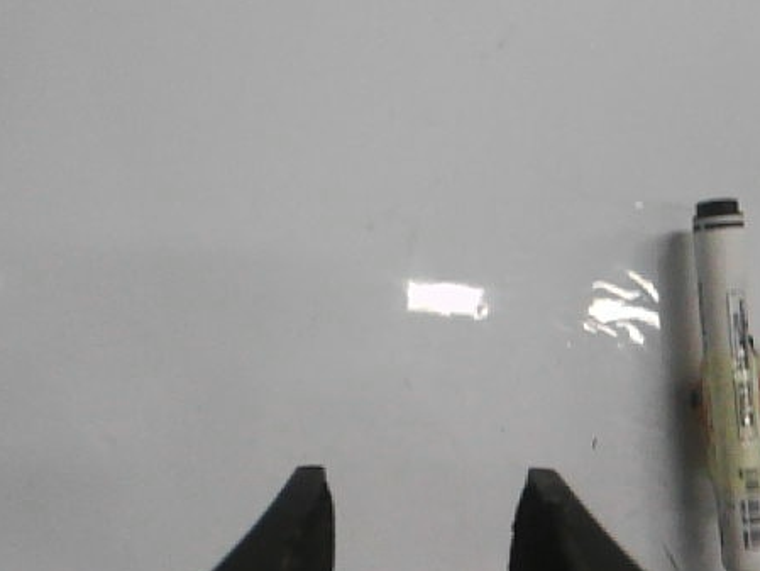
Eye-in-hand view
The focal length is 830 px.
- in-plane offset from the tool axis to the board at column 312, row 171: 3.5cm to the left, then 1.3cm up
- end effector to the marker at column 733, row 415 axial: 12.6cm
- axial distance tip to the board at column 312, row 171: 16.7cm
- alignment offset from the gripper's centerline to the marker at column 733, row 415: 9.4cm to the right, then 5.3cm down
